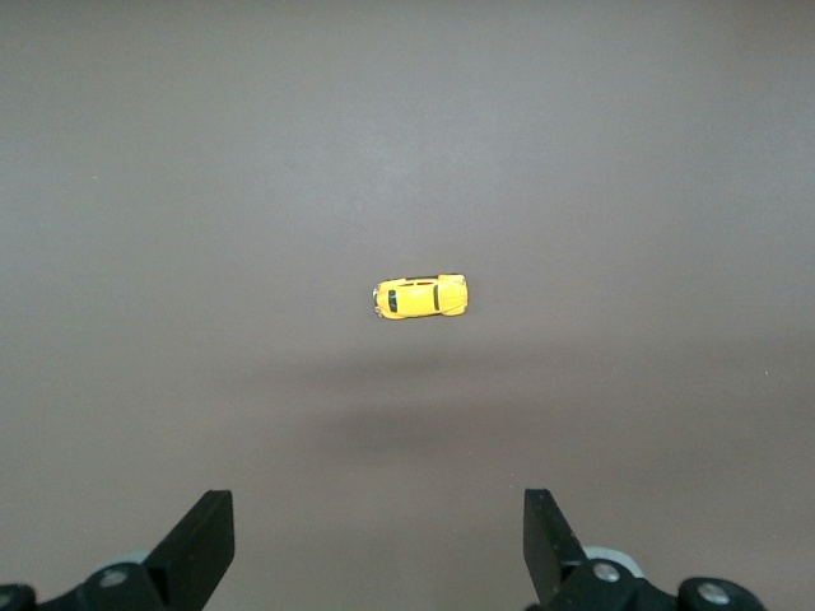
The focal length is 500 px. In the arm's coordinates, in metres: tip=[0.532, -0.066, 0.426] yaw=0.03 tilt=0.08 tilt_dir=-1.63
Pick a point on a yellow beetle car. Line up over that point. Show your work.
Yellow beetle car: at (420, 295)
Going straight down, the gripper lands at: (405, 306)
Error right in the image: about 0.018 m
Error up in the image: about 0.011 m
Image right, in the arm's axes = (cos(yaw), sin(yaw)) = (cos(0.03), sin(0.03)) = (1.000, 0.030)
Image up, in the arm's axes = (-sin(yaw), cos(yaw)) = (-0.030, 1.000)
Move = error right * image right + error up * image up = 0.018 * (1.000, 0.030) + 0.011 * (-0.030, 1.000) = (0.018, 0.012) m
New position = tip + move = (0.532, -0.066) + (0.018, 0.012) = (0.550, -0.054) m
Distance to move = sqrt(0.018^2 + 0.012^2) = 0.022 m
Lined up before moving (within 0.02 m)? 0.022 >= 0.02, so no
